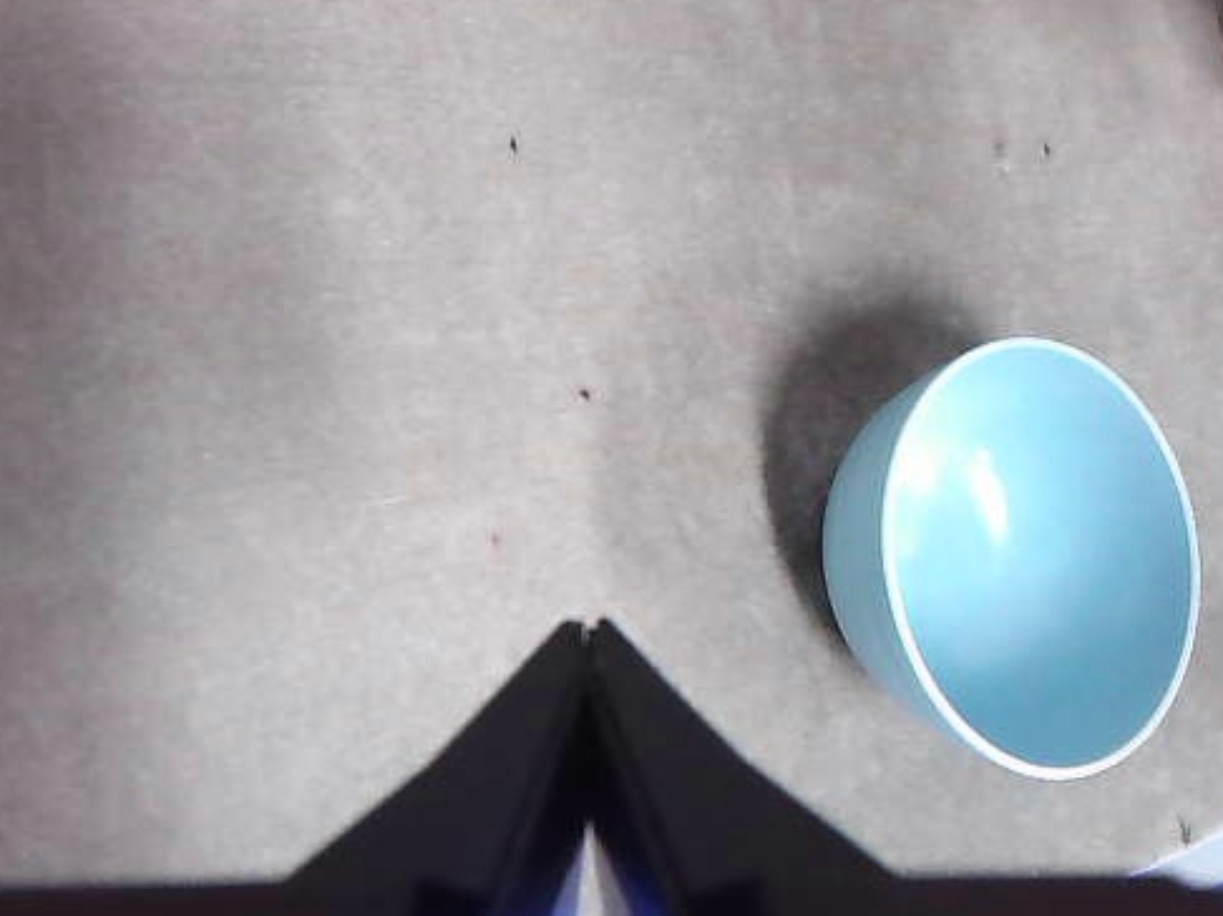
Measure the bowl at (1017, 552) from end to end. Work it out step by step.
Physical span ≈ 12.3 cm
Edges: (880, 410), (1174, 703)
Span in the image = √((1174 − 880)² + (703 − 410)²) = 415 px
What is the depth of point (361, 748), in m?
0.28
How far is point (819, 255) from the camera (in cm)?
36.9
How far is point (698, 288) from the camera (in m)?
0.35
